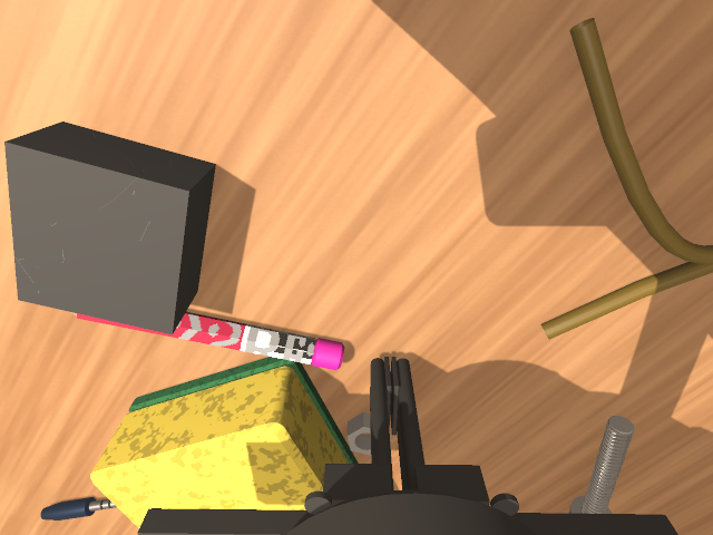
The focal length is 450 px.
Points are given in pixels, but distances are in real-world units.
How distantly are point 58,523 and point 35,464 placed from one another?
3.8 centimetres

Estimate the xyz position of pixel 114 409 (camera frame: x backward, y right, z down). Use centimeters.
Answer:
(-15.8, -8.5, 5.0)

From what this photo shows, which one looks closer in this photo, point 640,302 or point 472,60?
point 472,60

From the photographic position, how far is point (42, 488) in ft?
0.59

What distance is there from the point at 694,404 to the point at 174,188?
0.585 feet

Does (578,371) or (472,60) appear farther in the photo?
(578,371)

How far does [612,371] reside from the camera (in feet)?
0.49

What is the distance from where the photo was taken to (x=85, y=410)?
15.9 cm

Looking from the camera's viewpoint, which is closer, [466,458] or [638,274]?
[638,274]

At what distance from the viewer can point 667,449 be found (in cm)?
16.7

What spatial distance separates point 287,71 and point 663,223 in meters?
0.10

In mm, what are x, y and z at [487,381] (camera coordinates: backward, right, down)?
(-151, 44, 38)

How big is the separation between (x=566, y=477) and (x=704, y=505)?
0.06 meters

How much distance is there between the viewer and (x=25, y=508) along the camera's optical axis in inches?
7.33

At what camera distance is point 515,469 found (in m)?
0.17

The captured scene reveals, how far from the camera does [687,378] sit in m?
0.15

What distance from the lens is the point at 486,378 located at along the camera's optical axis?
0.494 ft
